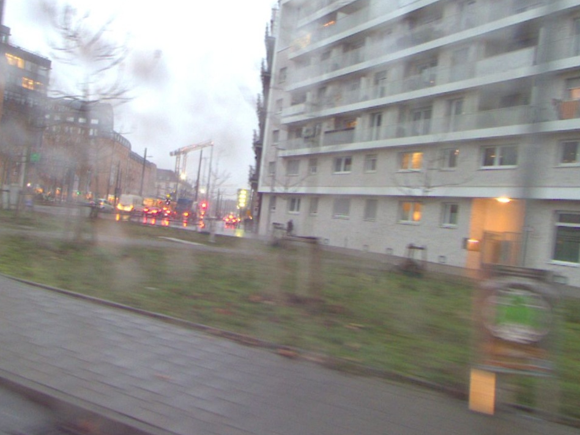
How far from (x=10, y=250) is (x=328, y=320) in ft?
23.8

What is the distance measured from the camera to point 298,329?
7.94 metres

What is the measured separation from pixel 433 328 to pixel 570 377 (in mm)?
2617

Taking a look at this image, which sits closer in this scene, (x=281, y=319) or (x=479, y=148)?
(x=281, y=319)

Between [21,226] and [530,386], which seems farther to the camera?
[21,226]

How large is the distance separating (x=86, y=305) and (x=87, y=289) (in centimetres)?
123

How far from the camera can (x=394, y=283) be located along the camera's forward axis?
58.4ft

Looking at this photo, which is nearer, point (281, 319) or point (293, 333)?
point (293, 333)

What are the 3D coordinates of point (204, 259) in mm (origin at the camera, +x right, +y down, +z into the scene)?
(-2409, 1113, 16520)

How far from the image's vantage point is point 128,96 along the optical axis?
44.6 ft

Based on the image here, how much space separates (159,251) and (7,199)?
21187 millimetres

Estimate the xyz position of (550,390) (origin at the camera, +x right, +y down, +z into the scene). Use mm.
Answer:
(2638, 1719, 6629)

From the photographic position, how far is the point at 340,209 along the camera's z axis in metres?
46.6

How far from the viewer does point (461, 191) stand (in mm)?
35081

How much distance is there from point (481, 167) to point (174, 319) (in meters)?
29.6

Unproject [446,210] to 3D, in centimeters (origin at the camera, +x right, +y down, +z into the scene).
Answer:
(897, -35, 3699)

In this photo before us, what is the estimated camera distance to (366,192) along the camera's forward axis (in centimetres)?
4252

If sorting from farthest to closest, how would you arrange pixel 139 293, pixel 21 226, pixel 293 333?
pixel 21 226, pixel 139 293, pixel 293 333

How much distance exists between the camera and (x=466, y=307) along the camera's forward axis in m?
13.7

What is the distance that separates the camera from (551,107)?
18.8ft

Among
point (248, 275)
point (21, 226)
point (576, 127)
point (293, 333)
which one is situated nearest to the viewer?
point (293, 333)

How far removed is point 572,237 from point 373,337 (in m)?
27.9

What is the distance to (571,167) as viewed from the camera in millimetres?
29567
